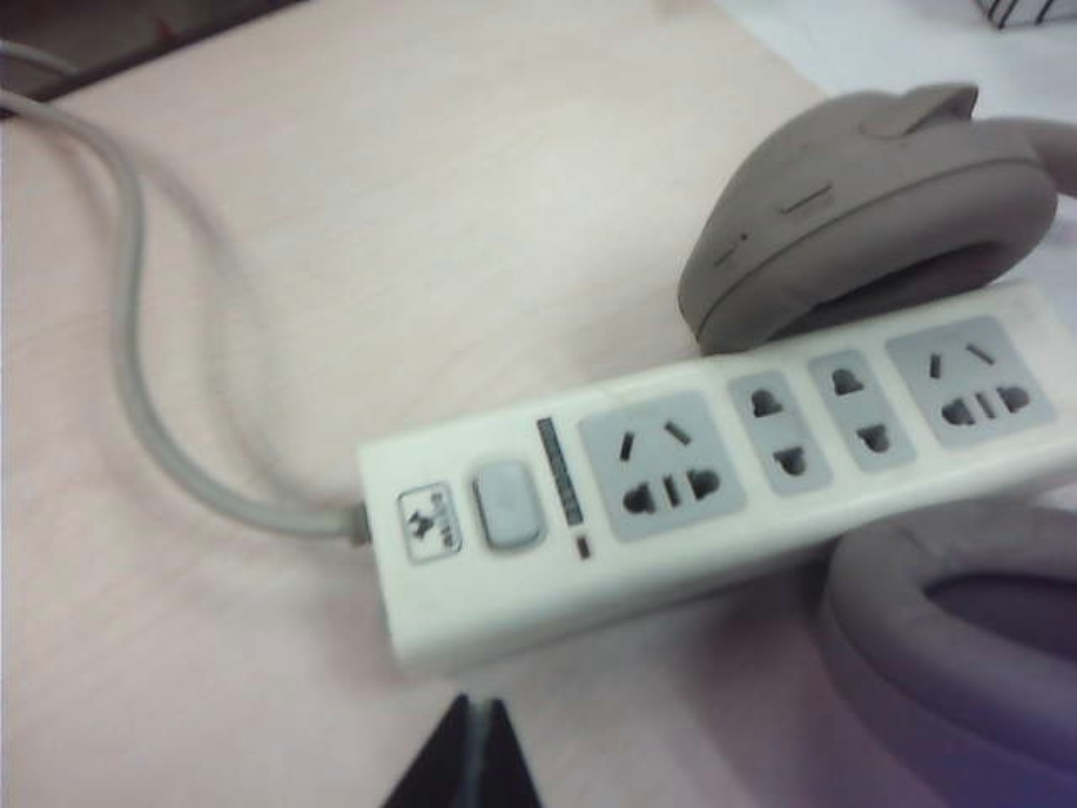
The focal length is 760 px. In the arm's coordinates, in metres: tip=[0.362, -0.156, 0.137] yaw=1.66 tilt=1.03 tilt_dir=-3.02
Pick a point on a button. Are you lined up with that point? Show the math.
Button: at (507, 507)
Spot straight below the gripper: (530, 781)
Offset right in the picture ≈ -0.005 m
Offset up in the picture ≈ 0.055 m
Picture right, in the arm's axes = (cos(yaw), sin(yaw)) = (cos(1.66), sin(1.66)) = (-0.089, 0.996)
Picture up, in the arm's axes = (-sin(yaw), cos(yaw)) = (-0.996, -0.089)
Move = offset right * picture right + offset up * picture up = -0.005 * (-0.089, 0.996) + 0.055 * (-0.996, -0.089) = (-0.054, -0.010) m
Target = tip + move = (0.362, -0.156) + (-0.054, -0.010) = (0.308, -0.166) m
Length of the move = sqrt((-0.054)^2 + (-0.010)^2) = 0.055 m
Lined up (within 0.02 m)? 0.055 >= 0.02, so no
